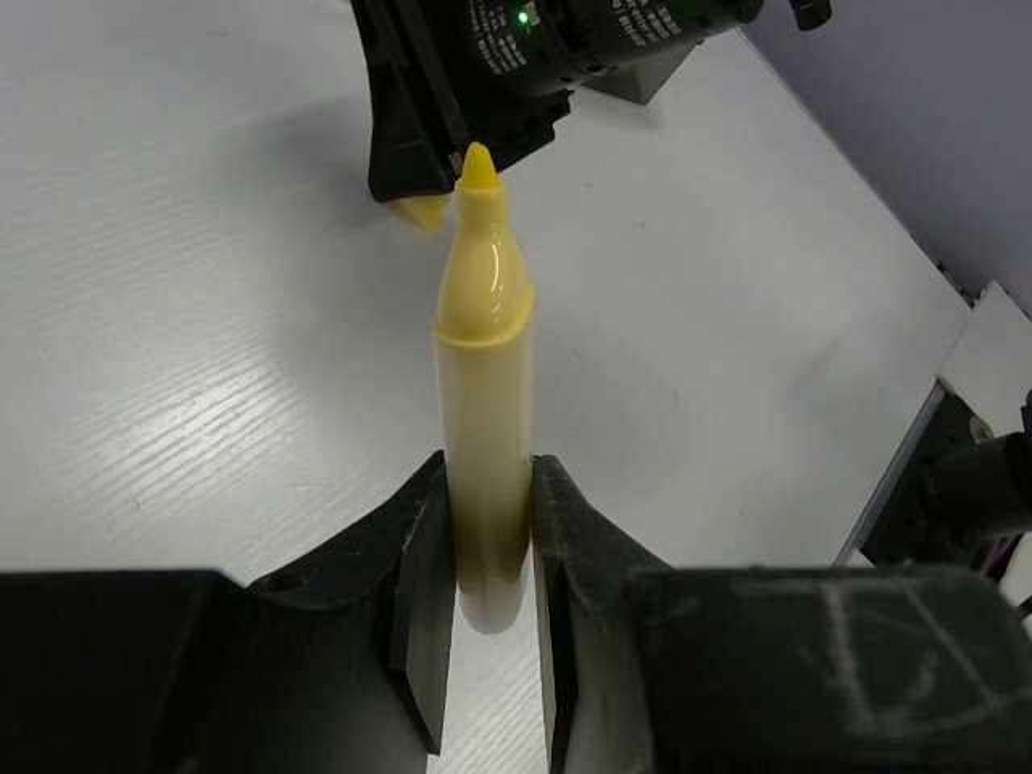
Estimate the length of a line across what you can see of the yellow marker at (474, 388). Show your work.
True size ≈ 1.6 cm
Edges: (440, 388), (533, 389)
Size in pixels = √((533 - 440)² + (389 - 388)²) = 93 px
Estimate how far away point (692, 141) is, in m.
0.48
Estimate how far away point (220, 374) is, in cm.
26.7
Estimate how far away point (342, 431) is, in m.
0.28
